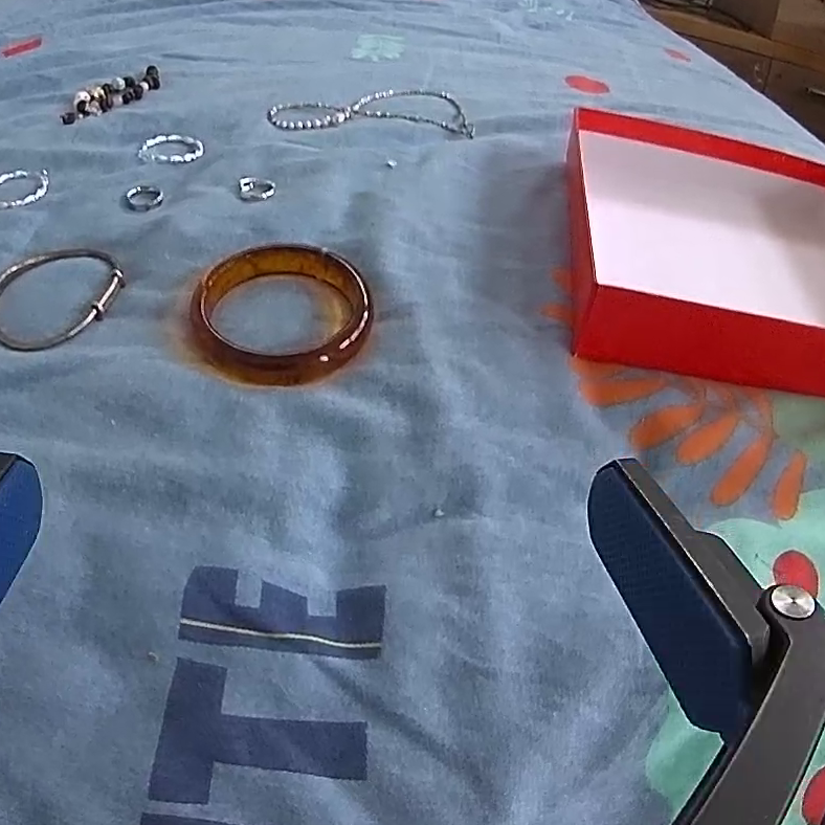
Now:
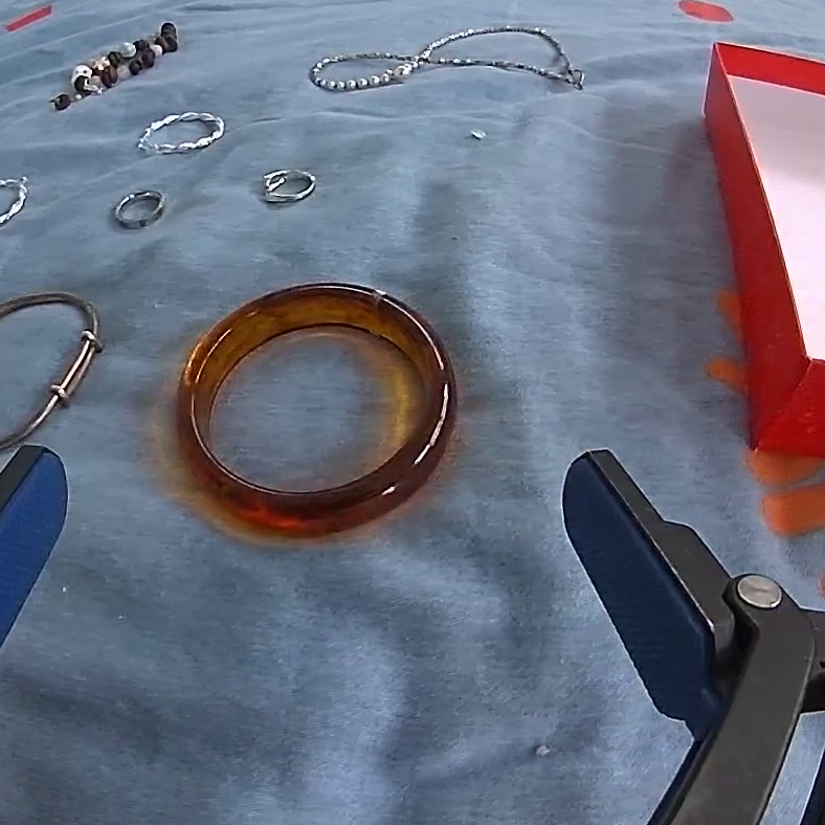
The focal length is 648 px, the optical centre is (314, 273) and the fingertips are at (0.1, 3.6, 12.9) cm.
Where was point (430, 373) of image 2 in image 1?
[356, 299]
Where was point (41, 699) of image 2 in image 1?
[99, 489]
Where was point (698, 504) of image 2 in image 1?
[530, 379]
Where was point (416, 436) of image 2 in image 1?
[347, 331]
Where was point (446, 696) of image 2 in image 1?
[374, 475]
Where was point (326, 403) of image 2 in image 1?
[288, 314]
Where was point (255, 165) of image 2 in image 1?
[230, 175]
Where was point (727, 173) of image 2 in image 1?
[572, 197]
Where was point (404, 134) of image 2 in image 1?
[338, 160]
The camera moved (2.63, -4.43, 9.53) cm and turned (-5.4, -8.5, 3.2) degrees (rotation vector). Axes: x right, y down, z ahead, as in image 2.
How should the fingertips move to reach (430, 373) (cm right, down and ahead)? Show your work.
Same point in image 1: (356, 299)
Lens distortion: small
Without the rotation = (356, 299) rotated by (5.4, 8.5, -3.2) degrees = (454, 233)
Parallax in y = 233 - 373 = -140 px
Pixels from centre = 233 - 273 = -40 px
Depth = (focal length * move down - pixels from centre * move ahead) / parallax = (648 * (-4.43) - (-40) * 9.53) / (-140) = (-2870.64 - (-381.2)) / (-140) = -2489.44 / (-140) = 17.8 cm
Right of the camera = (x - centre x) * depth / focal length = (430 - 314) * 17.8 / 648 = 3.2 cm
Down from the camera = (y - centre y) * depth / focal length = (373 - 273) * 17.8 / 648 = 2.7 cm
Offset = (right, down, depth) - fingertips = (3.2, 2.7, 17.8) - (0.1, 3.6, 12.9) = (3.1, -0.9, 4.9) cm
Between the fingers? no
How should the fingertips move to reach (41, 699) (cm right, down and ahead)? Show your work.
Same point in image 1: (99, 489)
Lens distortion: too large to triangulate
Depth by eye ≈ 11.8 cm
Right of the camera ≈ -6.4 cm
Down from the camera ≈ 10.0 cm
Offset = (right, down, depth) - fingertips = (-6.4, 10.0, 11.8) - (0.1, 3.6, 12.9) = (-6.5, 6.4, -1.1) cm
Between the fingers? no
